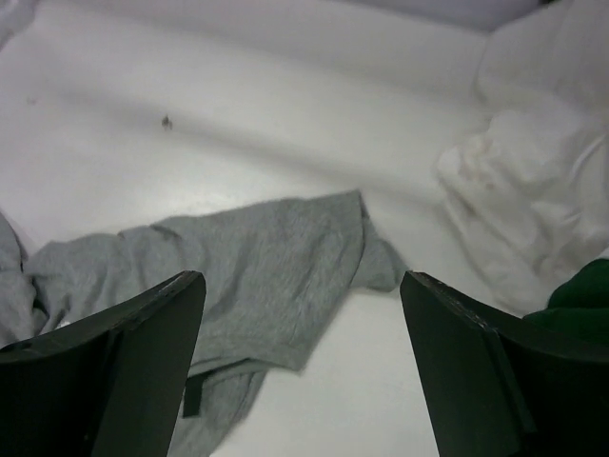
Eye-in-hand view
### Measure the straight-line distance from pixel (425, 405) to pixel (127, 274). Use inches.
12.9

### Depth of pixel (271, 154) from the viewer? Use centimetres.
45.7

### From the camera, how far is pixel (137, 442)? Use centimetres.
9.3

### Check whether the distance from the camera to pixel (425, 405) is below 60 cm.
Yes

